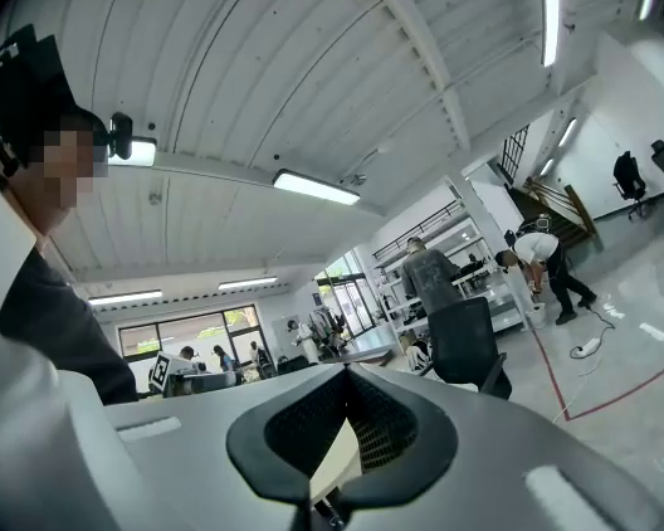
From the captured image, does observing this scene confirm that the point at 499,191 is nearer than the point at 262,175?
No

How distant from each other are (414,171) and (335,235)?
2.030 m

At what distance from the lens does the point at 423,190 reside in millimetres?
3066

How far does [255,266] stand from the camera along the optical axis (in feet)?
11.686

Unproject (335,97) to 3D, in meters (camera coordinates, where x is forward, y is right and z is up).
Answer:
(1.383, 0.003, 1.503)

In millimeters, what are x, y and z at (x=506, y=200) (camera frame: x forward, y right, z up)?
(3379, 4137, 1611)

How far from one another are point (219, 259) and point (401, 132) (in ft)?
11.185

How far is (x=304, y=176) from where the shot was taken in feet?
5.757

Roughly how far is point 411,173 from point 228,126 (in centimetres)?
274.1

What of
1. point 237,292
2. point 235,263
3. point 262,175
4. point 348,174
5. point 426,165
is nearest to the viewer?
point 262,175

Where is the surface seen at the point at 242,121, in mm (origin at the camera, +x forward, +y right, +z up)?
(1306, -766, 1202)

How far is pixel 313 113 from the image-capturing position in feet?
4.867

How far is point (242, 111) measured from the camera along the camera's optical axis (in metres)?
1.227

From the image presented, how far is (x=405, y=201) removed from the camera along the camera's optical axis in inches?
129.15

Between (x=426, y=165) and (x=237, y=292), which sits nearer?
(x=426, y=165)

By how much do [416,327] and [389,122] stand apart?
3209mm

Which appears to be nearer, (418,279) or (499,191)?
(418,279)

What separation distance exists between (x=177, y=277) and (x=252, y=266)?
1.315m

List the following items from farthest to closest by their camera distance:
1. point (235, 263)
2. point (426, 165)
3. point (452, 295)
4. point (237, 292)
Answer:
point (237, 292) > point (235, 263) > point (426, 165) > point (452, 295)

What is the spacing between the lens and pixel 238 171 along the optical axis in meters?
1.638

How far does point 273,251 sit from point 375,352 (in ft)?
10.260

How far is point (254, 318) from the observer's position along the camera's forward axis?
5176 millimetres

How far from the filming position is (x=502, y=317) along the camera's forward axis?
7.173 feet
